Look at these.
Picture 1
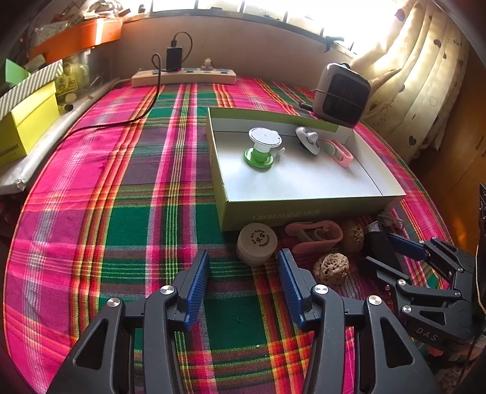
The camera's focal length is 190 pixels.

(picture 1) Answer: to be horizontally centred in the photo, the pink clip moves left.
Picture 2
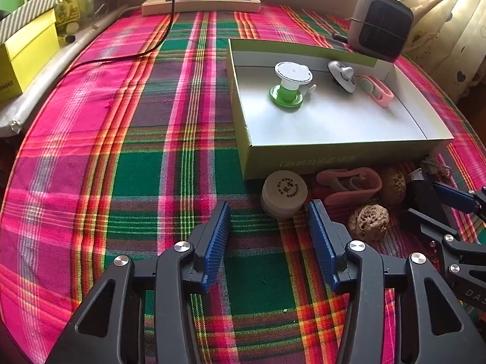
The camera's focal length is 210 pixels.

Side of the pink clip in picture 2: right.
